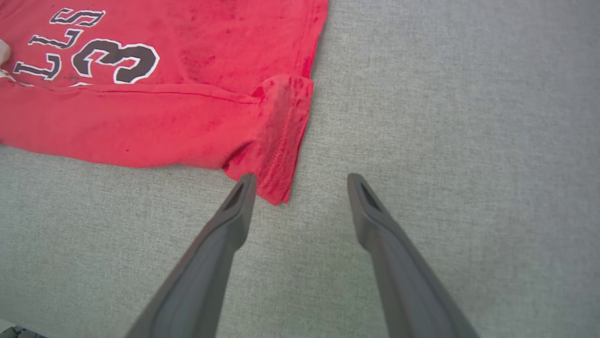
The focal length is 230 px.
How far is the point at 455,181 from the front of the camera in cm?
15.5

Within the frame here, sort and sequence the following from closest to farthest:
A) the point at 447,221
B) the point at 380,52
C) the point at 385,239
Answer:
the point at 385,239 < the point at 447,221 < the point at 380,52

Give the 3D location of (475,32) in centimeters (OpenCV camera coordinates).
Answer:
(14.8, -11.2, 18.5)

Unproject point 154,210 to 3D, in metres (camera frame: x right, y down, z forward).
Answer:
(-0.106, 0.032, 0.166)

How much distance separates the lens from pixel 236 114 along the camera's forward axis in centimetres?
16.7

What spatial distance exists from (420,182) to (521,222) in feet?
0.236

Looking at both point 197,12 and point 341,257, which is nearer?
point 341,257

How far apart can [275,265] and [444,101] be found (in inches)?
6.71

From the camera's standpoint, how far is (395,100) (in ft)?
0.558

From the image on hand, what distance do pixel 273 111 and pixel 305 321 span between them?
0.463ft

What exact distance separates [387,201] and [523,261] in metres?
0.096

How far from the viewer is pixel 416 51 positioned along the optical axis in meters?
0.181

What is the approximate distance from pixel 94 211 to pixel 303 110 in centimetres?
17.8

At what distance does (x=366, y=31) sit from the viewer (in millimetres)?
189

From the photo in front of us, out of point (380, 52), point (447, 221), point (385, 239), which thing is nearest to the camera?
point (385, 239)

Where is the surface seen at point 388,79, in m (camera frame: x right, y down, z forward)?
(0.069, -0.067, 0.175)

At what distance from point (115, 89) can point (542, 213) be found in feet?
1.080

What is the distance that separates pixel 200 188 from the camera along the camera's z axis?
0.165m

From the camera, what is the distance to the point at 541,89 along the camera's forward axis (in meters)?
0.168

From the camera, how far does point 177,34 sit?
18.6cm

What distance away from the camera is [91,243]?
0.168 metres

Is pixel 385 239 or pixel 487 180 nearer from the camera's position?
pixel 385 239

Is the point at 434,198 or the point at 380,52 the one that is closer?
the point at 434,198
